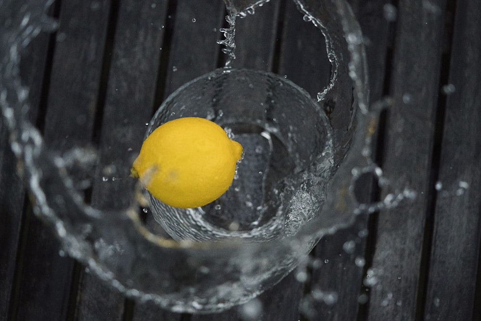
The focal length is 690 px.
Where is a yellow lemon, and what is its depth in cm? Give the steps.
Position in the image: (187, 162)
Opposite edges: (130, 172), (242, 150)
Span in pixels = √((242 − 130)² + (172 − 150)²) = 114 px
Real span ≈ 8.3 cm
Depth = focal length × real span ÷ span in pixels = 690 × 8.3 ÷ 114 = 50.2 cm
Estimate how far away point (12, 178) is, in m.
0.65
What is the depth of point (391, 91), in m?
0.66
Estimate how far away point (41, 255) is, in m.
0.65
